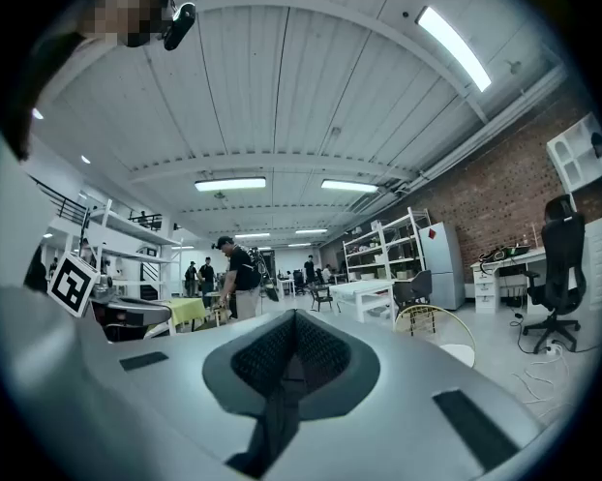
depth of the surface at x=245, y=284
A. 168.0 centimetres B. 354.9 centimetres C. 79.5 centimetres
A
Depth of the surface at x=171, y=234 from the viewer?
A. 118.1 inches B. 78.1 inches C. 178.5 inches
A
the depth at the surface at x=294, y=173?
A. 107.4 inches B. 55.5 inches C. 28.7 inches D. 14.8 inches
A
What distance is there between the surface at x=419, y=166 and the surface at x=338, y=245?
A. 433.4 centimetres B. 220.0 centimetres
A
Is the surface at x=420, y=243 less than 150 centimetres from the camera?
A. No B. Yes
A
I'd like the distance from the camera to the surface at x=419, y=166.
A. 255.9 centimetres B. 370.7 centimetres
A
